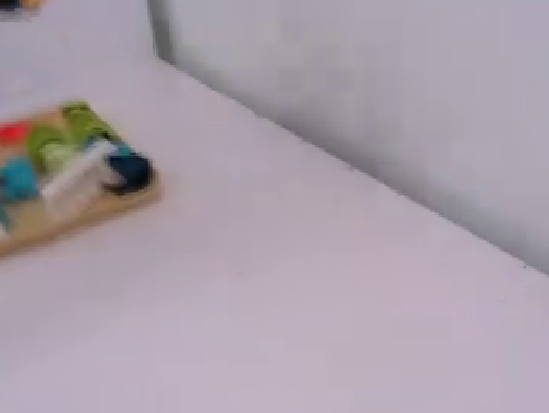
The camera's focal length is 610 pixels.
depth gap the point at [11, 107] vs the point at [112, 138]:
6 inches
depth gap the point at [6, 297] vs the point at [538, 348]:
3 inches
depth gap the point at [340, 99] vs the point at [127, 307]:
7 inches
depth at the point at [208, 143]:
27 inches
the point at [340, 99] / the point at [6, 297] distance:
14 inches
